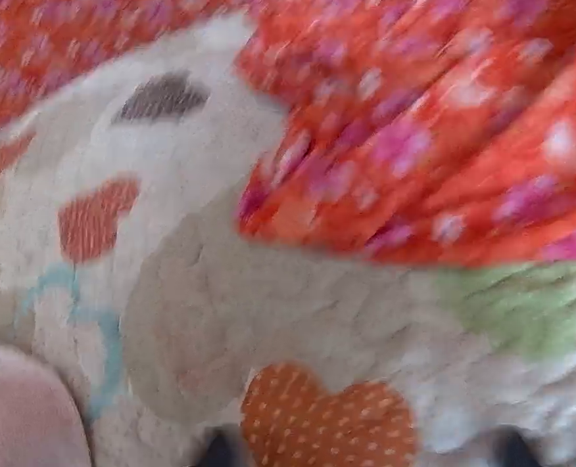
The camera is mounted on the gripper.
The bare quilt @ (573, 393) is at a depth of 10.2 centimetres.
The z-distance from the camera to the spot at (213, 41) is 35.8 centimetres.
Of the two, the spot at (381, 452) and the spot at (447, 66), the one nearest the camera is the spot at (381, 452).
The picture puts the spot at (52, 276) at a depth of 18.9 centimetres.
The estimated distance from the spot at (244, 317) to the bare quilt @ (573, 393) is 12.4 centimetres.
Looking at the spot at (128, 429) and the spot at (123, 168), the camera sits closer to the spot at (128, 429).
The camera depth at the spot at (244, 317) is 15.2 centimetres.
